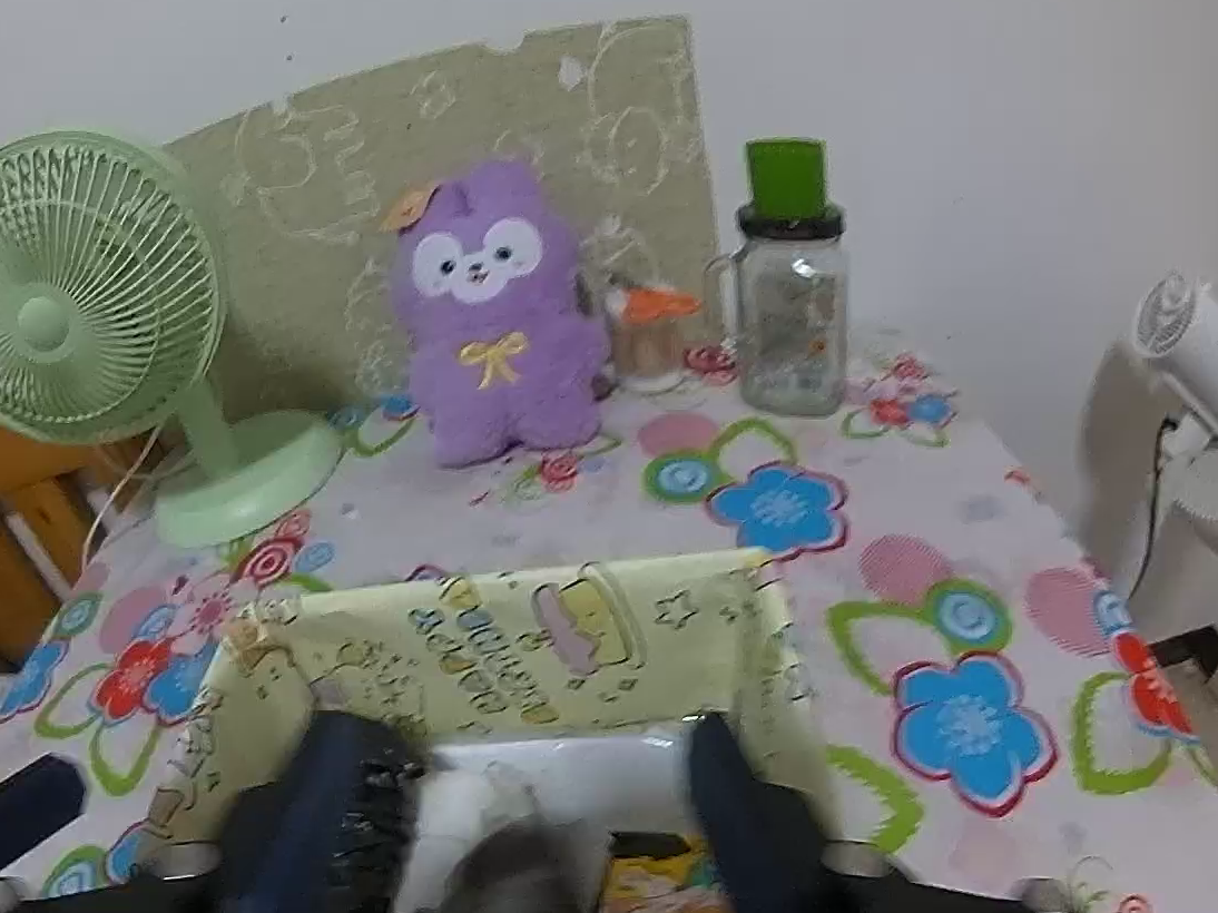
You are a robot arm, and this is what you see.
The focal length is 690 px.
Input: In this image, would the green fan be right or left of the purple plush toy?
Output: left
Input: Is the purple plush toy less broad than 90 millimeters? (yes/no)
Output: No.
